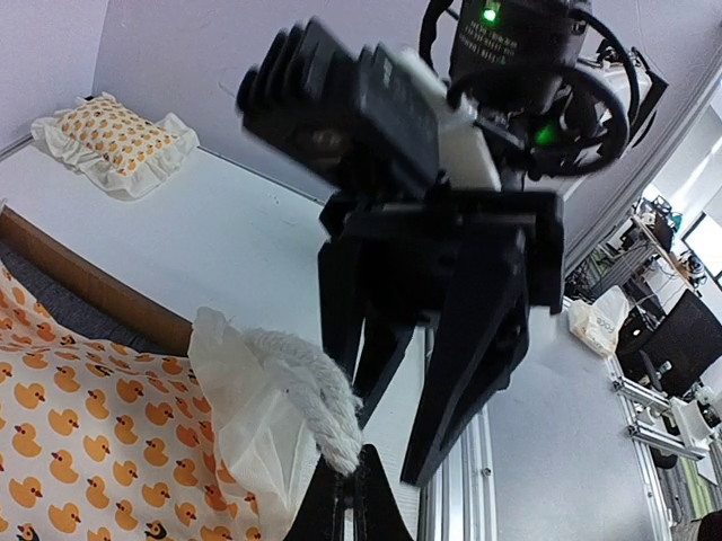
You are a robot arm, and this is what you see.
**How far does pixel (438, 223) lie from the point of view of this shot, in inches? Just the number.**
5.2

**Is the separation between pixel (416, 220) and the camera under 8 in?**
Yes.

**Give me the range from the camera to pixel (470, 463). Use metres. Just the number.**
0.407

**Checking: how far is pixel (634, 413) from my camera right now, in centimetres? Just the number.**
65.0

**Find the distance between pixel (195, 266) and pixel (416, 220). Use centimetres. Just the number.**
38.8

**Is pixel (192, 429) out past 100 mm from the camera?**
Yes.

